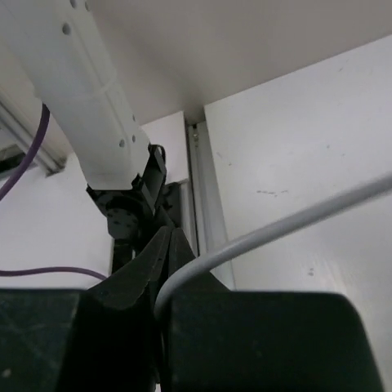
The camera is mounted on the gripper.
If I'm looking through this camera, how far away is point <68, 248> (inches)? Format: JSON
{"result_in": 19.7}
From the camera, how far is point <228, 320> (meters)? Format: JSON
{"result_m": 0.032}
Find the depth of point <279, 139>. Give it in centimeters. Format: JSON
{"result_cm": 48.3}
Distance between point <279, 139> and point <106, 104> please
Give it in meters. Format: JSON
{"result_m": 0.303}
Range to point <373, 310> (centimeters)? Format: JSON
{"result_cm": 29.7}
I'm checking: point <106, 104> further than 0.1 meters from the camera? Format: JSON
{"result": true}
